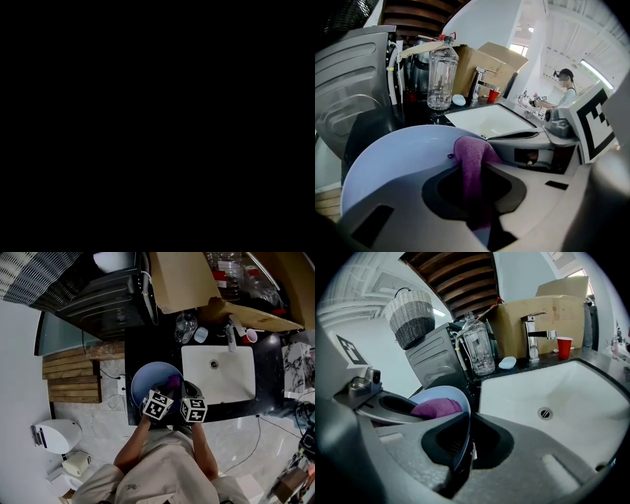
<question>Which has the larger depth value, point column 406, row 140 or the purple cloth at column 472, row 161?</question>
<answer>Point column 406, row 140.</answer>
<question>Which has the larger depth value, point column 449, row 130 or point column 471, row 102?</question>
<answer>Point column 471, row 102.</answer>
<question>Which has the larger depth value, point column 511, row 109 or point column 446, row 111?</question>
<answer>Point column 511, row 109.</answer>
